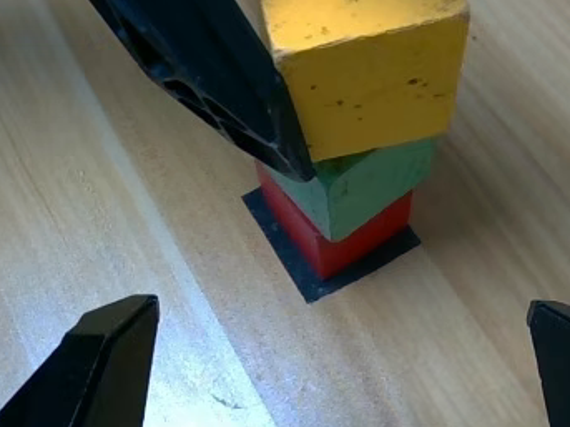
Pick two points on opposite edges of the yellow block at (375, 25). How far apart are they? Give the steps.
Real size ≈ 4.0 cm
Edges: (270, 50), (466, 5)
Size in the image = √((466 − 270)² + (50 − 5)²) = 201 px
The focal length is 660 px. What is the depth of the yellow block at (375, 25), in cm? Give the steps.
Depth = focal length × real size ÷ size in the image = 660 × 4.0 ÷ 201 = 13.1 cm
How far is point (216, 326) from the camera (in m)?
0.242
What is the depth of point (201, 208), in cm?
26.1
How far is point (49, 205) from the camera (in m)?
0.269
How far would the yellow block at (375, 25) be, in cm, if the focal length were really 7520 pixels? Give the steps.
Depth = focal length × real size ÷ size in the image = 7520 × 4.0 ÷ 201 = 149.7 cm
